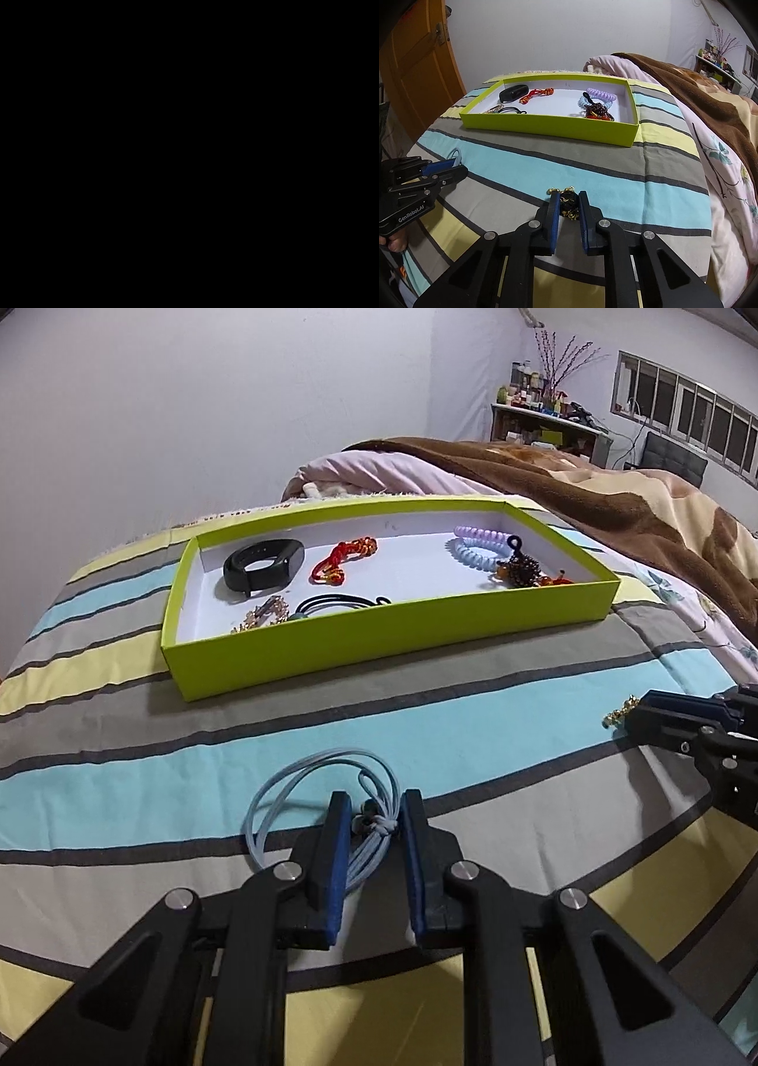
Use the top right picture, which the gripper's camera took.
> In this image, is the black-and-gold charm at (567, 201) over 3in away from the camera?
yes
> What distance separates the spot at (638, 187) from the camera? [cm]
13.0cm, roughly.
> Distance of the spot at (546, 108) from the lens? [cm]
I'd estimate 22.7cm.
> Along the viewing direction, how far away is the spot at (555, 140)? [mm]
178mm or so.
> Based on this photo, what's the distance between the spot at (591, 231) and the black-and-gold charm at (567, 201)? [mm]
approx 47mm
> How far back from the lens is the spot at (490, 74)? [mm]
1006mm from the camera.
